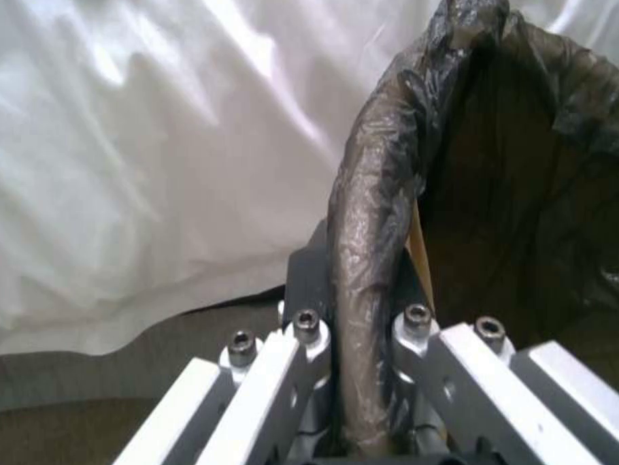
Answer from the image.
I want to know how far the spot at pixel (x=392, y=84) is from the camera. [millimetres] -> 121 mm
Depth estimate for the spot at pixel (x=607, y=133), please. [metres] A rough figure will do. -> 0.15 m
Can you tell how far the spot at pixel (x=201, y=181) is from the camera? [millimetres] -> 280 mm
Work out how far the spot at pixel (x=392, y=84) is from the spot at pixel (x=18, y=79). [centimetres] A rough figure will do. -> 25 cm
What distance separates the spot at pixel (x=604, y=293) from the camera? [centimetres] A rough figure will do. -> 18 cm
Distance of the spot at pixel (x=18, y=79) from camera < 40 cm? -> yep
